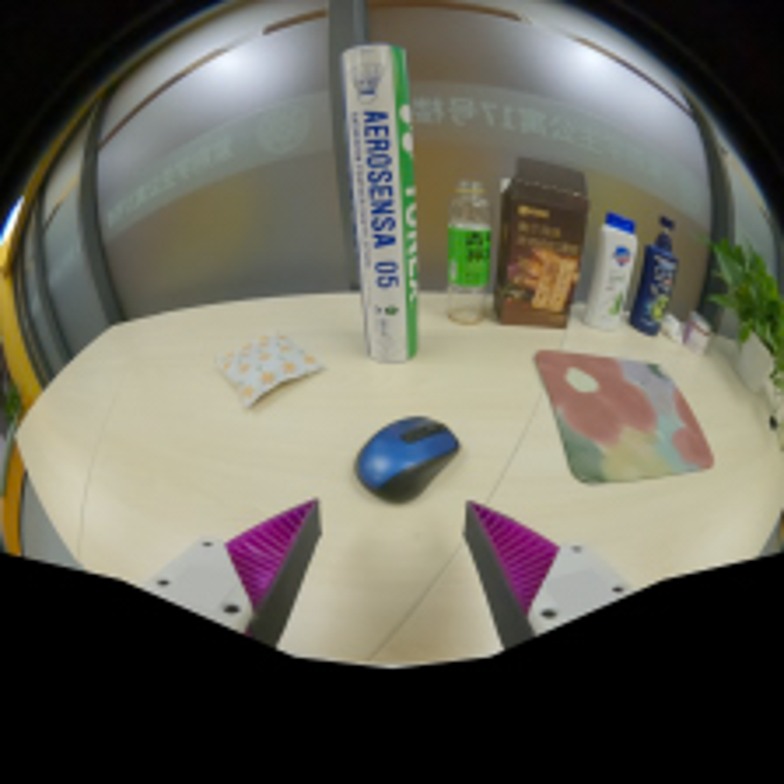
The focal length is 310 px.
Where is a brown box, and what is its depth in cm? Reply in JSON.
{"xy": [544, 204], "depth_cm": 30.7}
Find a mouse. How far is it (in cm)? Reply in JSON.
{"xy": [404, 456], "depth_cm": 22.8}
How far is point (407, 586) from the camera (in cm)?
18.2
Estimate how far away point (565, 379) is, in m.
0.33
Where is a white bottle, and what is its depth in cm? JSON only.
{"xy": [617, 250], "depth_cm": 33.2}
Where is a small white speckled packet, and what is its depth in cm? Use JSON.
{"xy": [264, 362], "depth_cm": 34.9}
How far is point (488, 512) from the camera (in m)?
0.14
